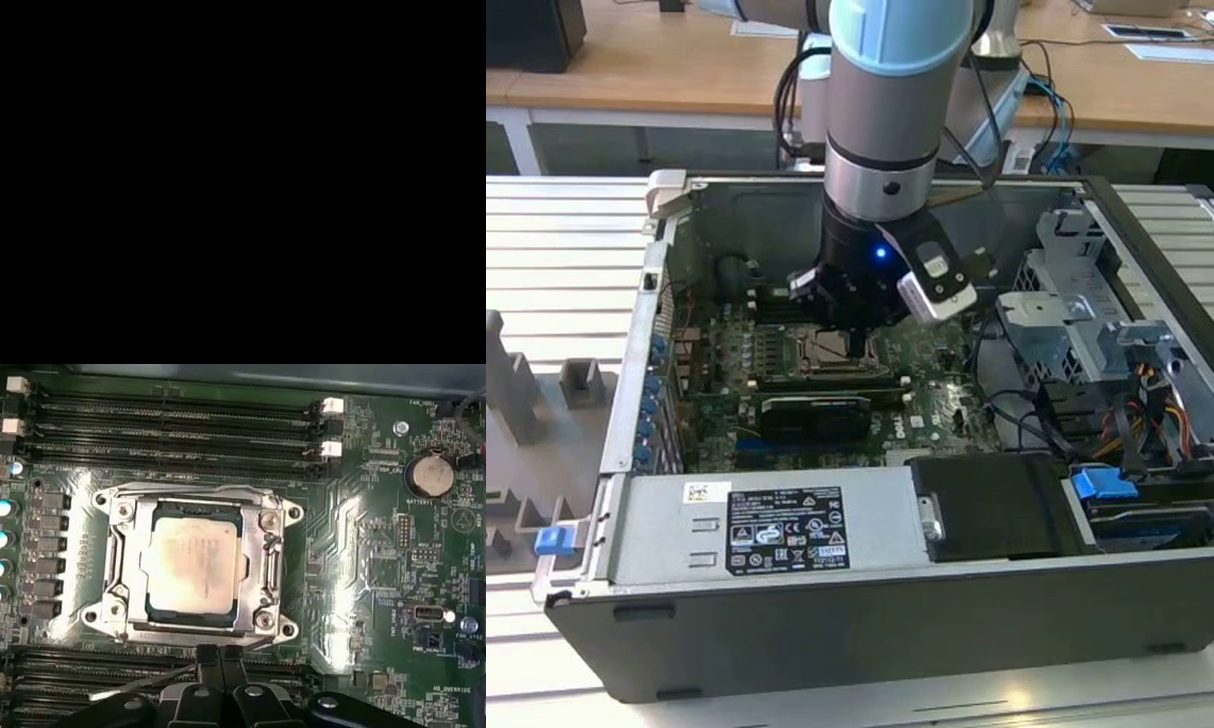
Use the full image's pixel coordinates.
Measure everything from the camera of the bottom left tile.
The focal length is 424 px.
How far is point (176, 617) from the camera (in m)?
0.198
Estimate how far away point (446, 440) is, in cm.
21.0
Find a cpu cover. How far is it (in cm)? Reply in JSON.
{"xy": [257, 550], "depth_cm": 19.7}
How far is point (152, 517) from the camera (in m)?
0.200
